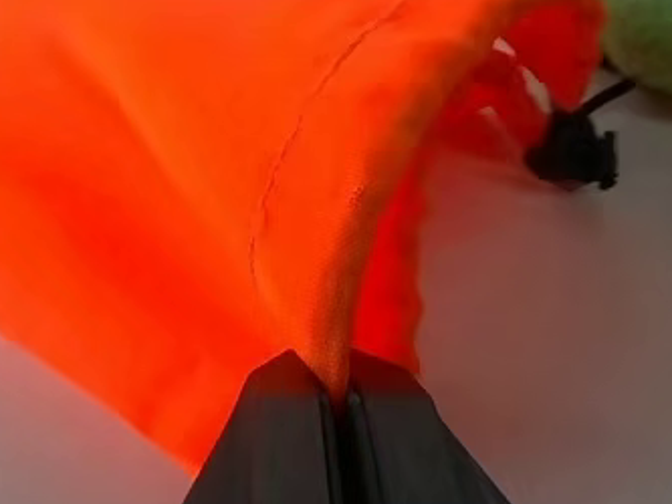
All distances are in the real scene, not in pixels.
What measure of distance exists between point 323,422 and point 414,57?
0.049 meters

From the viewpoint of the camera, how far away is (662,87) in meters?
0.181

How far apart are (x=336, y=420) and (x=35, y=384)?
0.117 meters

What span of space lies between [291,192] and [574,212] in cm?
9.0

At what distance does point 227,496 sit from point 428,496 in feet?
0.057

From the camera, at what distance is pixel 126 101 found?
17.1cm

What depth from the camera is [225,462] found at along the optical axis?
0.236 ft

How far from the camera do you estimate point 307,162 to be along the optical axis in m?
0.100

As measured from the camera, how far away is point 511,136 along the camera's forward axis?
7.13 inches

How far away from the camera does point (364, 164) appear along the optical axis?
92 millimetres

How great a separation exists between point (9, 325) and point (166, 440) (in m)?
0.047

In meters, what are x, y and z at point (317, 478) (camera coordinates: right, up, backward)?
(-0.002, -0.020, -0.069)

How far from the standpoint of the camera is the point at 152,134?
0.159 meters

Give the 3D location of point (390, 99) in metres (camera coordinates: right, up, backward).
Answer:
(0.006, 0.018, -0.097)

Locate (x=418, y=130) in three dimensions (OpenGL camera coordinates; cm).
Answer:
(0.9, 1.4, -9.6)

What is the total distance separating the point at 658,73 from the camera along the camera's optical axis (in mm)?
177

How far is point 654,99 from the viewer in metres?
0.191
